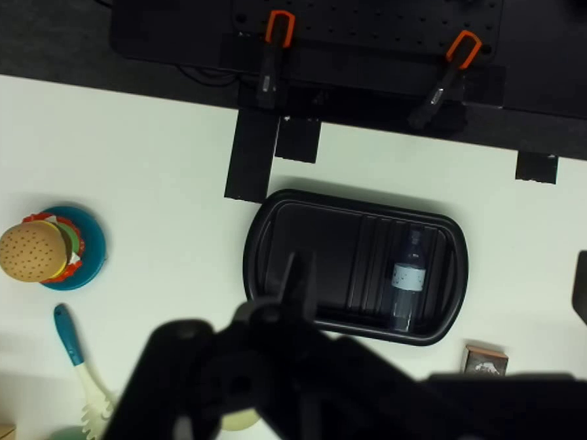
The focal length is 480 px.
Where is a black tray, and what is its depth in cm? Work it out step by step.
Position in the image: (352, 231)
Edge pixels: (245, 248), (465, 286)
Span in pixels = sqrt((465 - 245)^2 + (286 - 248)^2) = 223 px
Physical span ≈ 25.9 cm
Distance = focal length * physical span / span in pixels = 480 * 25.9 / 223 = 55.7 cm
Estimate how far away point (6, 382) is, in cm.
59.3
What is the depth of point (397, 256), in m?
0.57
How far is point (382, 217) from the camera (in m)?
0.57
